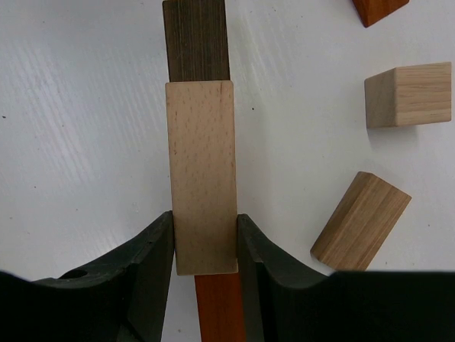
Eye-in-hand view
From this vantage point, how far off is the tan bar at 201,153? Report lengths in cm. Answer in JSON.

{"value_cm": 13.3}

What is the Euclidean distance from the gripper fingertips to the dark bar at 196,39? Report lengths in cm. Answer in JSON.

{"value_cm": 8.6}

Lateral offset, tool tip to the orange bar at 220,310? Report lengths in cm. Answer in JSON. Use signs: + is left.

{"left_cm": -0.8}

